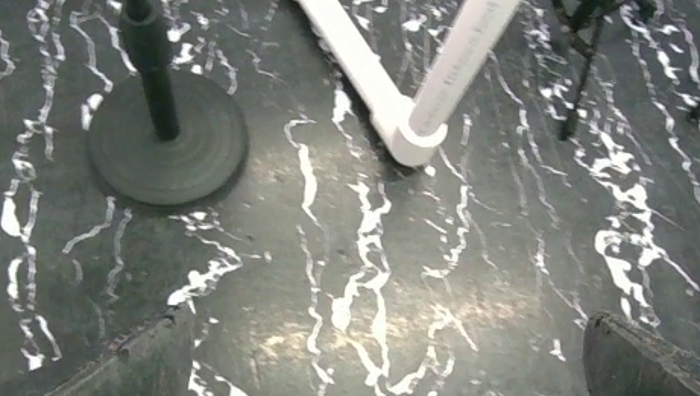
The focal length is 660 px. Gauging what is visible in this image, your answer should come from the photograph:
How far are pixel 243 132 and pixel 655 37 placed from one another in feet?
1.256

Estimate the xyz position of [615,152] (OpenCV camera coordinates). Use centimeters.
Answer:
(22.1, -3.8, 53.4)

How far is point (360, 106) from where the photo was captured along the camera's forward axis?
0.514m

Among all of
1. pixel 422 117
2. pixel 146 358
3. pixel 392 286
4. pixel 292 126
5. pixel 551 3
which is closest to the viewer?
pixel 146 358

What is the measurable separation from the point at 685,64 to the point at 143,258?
49.0 cm

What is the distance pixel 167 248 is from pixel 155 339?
1.096 ft

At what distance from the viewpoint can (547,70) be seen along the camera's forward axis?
1.822 ft

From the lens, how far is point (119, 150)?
462mm

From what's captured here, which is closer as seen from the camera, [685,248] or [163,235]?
[163,235]

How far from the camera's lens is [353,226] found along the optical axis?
47.7 cm

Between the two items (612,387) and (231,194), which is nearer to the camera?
(612,387)

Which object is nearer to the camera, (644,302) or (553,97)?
(644,302)

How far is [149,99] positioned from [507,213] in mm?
267

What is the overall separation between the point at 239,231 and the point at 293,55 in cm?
15.0

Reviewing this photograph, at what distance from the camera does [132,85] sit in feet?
1.598

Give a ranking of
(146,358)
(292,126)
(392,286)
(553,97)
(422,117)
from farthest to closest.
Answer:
(553,97) > (292,126) > (392,286) > (422,117) > (146,358)

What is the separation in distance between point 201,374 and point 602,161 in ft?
1.152

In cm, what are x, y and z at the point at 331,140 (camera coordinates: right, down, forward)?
(-1.3, -4.3, 50.0)

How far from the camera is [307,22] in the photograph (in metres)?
0.536

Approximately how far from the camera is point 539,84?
54.9 centimetres

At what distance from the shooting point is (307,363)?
1.428 feet

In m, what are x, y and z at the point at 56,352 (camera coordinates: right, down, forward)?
(-0.182, 0.097, 0.416)

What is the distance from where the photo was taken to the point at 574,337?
46.8cm
